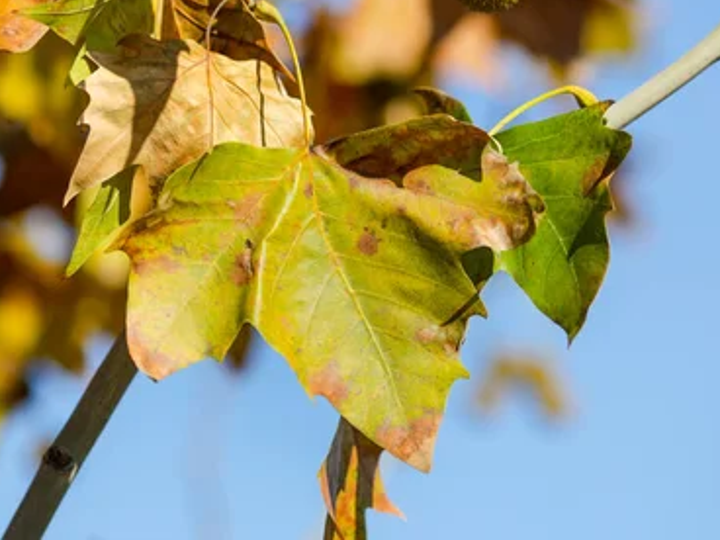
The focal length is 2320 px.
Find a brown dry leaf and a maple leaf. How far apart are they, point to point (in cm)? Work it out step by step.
Brown dry leaf: pixel (177, 108), depth ~ 74.6 cm
Maple leaf: pixel (329, 272), depth ~ 73.3 cm
Difference in the image plane ~ 7.2 cm
Depth difference = 74.6 - 73.3 = 1.3 cm
Total distance = sqrt(difference in the image plane**2 + depth difference**2) = sqrt(7.2**2 + 1.3**2) = 7.3 cm
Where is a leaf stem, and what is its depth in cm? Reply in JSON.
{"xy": [296, 63], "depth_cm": 73.2}
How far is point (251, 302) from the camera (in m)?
0.726
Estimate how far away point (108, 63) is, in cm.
72.6
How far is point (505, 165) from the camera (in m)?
0.734
